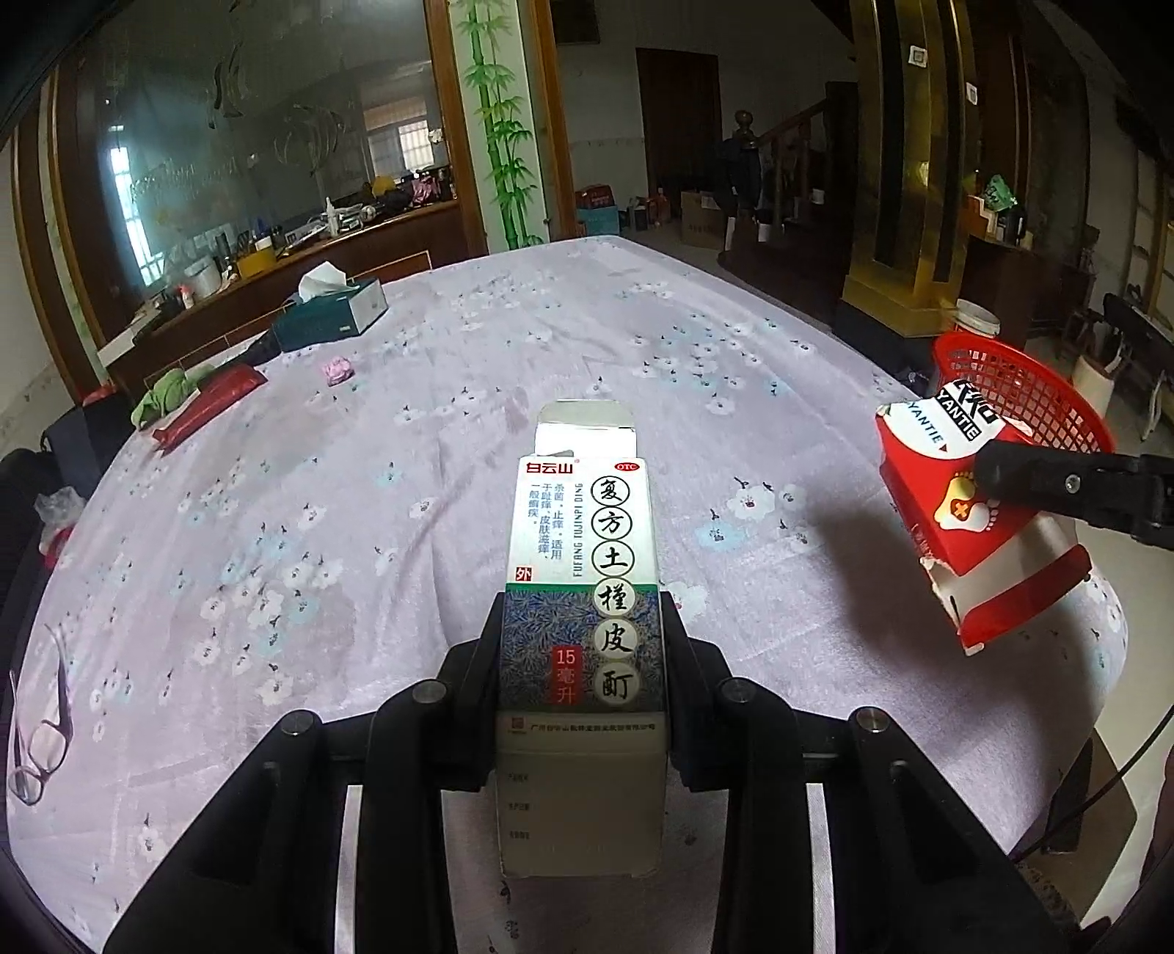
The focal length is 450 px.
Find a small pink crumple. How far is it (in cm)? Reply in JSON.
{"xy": [336, 369], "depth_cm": 38.8}
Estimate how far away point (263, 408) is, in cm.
39.0
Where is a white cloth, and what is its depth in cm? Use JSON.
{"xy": [312, 551], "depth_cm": 23.1}
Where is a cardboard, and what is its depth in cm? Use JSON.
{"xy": [580, 704], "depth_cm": 8.2}
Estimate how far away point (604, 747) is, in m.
0.08
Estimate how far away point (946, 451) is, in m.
0.12
